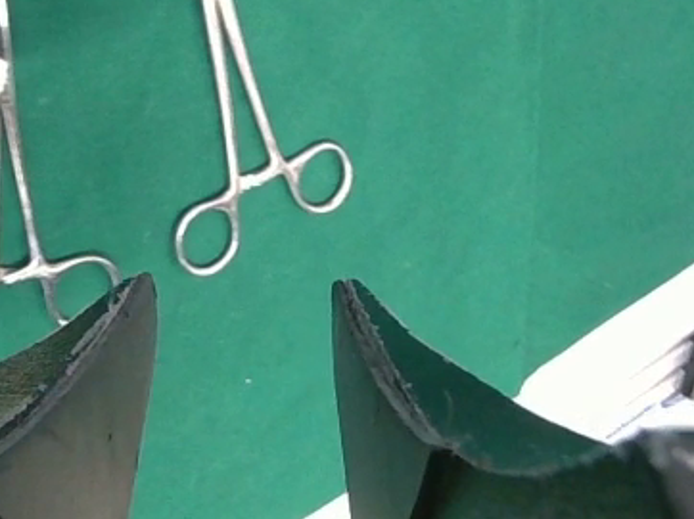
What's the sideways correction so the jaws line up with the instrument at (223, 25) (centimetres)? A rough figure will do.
Left 1 centimetre

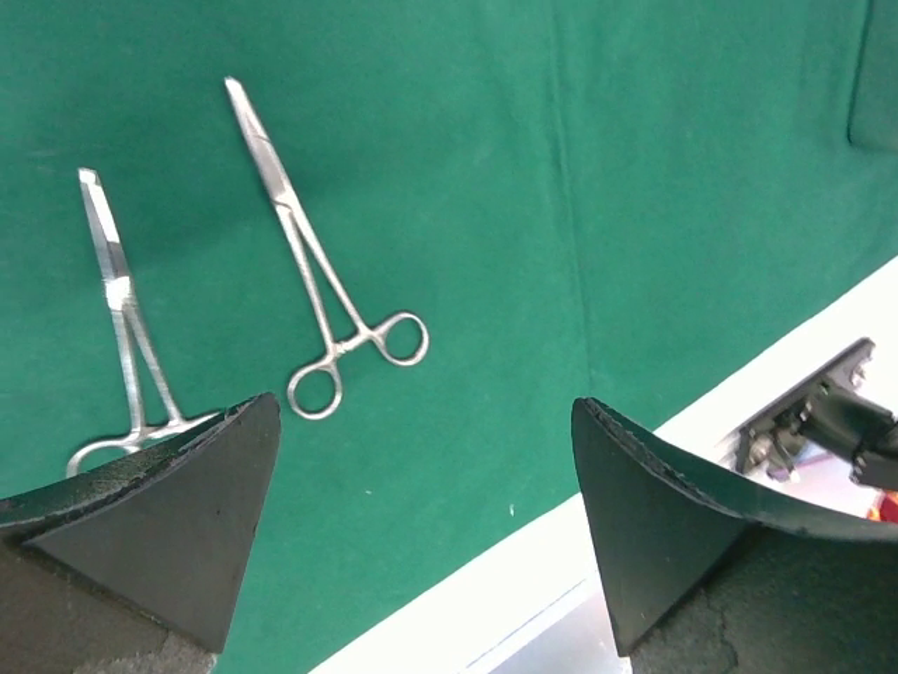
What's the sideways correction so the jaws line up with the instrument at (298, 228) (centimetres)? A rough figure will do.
Left 5 centimetres

